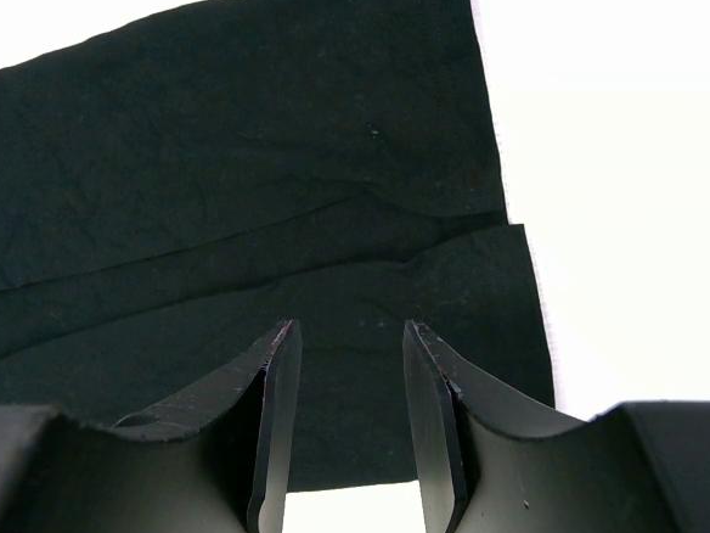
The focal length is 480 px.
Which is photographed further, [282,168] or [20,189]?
[20,189]

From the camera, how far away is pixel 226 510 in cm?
6.5

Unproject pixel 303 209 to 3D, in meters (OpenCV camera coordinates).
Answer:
(-0.025, -0.027, 0.229)

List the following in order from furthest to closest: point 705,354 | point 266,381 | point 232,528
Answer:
point 705,354, point 266,381, point 232,528

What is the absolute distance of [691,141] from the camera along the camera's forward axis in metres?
0.20

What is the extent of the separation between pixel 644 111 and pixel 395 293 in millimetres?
133

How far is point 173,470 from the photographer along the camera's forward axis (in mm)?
47

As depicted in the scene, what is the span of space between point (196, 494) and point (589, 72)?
0.22 meters

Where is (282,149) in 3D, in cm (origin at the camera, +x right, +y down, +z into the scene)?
(-3.4, -5.5, 22.5)

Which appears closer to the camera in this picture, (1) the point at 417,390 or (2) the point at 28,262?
(1) the point at 417,390

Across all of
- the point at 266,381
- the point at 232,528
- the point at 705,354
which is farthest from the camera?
the point at 705,354

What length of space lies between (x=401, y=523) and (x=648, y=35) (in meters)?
0.26

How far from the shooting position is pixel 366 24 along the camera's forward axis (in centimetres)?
21.0

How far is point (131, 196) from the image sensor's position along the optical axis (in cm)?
24.2

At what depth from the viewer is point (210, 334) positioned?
25.0cm

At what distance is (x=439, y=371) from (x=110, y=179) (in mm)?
213

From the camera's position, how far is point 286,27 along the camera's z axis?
0.21 meters

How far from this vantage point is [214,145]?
0.23m

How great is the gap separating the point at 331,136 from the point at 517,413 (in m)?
0.17

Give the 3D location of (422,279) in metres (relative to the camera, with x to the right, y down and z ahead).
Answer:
(0.032, 0.006, 0.226)

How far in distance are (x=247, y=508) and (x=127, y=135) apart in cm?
21.3

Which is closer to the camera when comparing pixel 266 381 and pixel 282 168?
pixel 266 381

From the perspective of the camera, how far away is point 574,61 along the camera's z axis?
20.3cm
